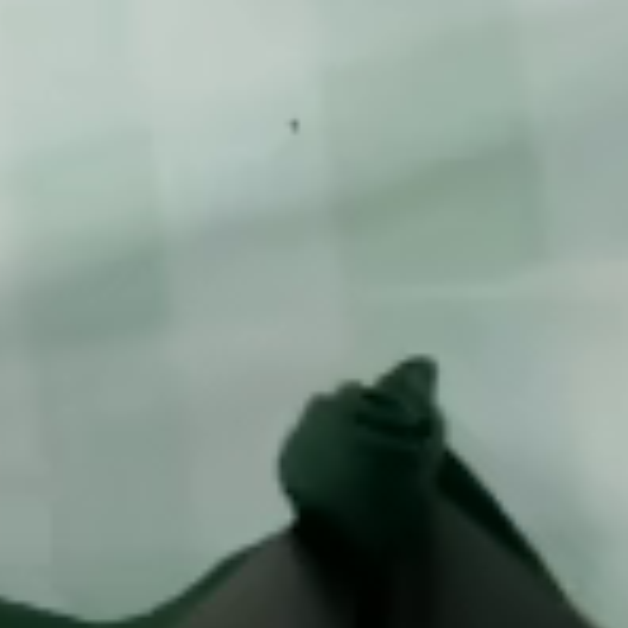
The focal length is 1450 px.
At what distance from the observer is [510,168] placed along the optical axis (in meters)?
0.23

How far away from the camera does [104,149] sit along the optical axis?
29.0 centimetres

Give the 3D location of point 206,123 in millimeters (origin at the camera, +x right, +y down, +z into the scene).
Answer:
(-20, -36, 274)

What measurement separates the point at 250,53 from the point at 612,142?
0.08 m

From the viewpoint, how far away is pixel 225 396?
0.27m

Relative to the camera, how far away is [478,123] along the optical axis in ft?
0.78

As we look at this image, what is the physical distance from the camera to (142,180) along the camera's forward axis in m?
0.28

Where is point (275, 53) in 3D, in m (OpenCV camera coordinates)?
(-0.007, -0.048, 0.264)

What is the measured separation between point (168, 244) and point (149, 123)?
24mm

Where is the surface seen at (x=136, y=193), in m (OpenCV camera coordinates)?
(-0.035, -0.024, 0.285)

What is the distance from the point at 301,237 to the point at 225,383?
0.03 metres

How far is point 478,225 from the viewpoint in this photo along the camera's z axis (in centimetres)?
23.8

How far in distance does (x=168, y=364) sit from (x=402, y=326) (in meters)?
0.05

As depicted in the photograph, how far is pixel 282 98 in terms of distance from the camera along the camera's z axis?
0.26 metres

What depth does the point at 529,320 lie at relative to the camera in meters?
0.23

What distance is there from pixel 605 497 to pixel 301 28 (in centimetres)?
9.9

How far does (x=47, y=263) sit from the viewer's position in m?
0.30
